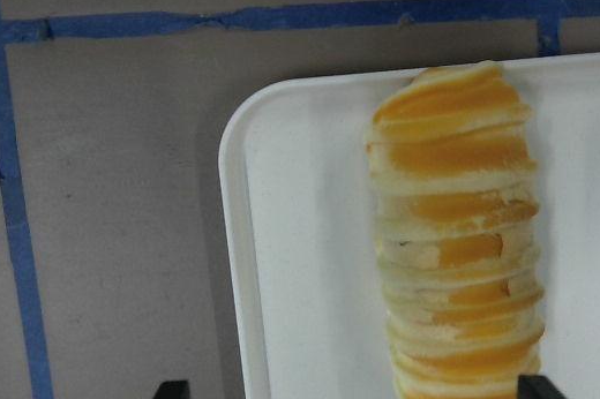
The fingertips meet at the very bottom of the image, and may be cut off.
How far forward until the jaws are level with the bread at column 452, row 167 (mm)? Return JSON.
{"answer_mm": 45}
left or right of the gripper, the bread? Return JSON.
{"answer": "right"}
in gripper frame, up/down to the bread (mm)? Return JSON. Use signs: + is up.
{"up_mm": 64}
